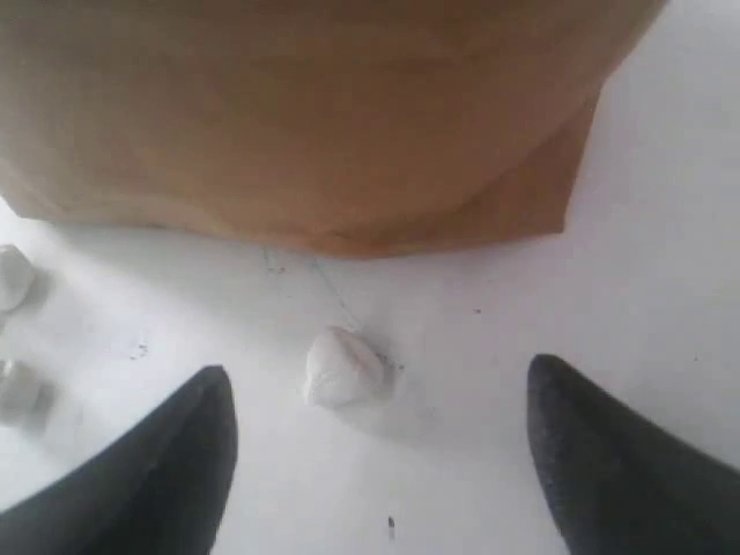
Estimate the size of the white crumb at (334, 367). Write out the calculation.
Real span ≈ 2.4 cm
Endpoints: (307, 365), (384, 371)
Apparent span = √((384 − 307)² + (371 − 365)²) = 77 px
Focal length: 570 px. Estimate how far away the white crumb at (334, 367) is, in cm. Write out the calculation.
Distance from the camera = focal length × real span ÷ apparent span = 570 × 2.4 ÷ 77 = 17.8 cm
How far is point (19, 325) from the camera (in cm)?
19.0
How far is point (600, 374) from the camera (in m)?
0.17
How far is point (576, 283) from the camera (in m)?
0.18
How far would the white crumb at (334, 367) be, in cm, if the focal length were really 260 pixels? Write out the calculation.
Distance from the camera = focal length × real span ÷ apparent span = 260 × 2.4 ÷ 77 = 8.1 cm
